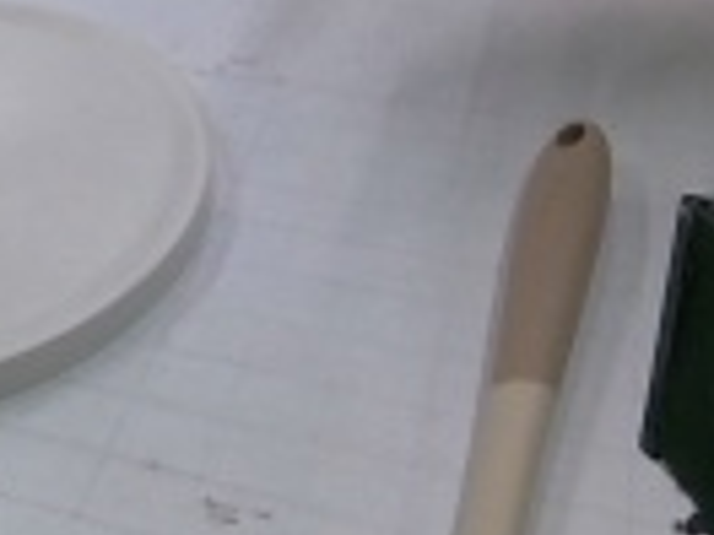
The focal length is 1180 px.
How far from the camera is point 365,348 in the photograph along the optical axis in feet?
1.054

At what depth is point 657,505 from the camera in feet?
0.961

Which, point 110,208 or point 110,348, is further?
point 110,208

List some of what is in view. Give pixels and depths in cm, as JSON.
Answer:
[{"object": "spatula", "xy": [516, 445], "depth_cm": 30.2}]

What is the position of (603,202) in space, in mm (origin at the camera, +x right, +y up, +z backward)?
(69, 20, -368)

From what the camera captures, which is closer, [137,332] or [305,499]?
[305,499]

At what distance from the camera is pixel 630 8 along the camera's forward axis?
1.558 ft

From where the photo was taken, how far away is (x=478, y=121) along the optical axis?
40.9 centimetres

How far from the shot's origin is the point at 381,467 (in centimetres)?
29.2

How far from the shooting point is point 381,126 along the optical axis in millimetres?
401

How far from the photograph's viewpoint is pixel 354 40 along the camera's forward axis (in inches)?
17.44

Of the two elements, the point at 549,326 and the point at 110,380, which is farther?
the point at 549,326

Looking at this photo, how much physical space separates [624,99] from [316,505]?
20.7 cm

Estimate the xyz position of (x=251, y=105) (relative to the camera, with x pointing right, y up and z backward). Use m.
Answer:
(-0.037, 0.056, -0.407)

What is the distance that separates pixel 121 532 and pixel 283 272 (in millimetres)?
100

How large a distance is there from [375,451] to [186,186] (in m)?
0.103

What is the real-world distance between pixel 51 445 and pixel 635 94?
0.243 metres

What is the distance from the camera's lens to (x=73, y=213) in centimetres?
33.6
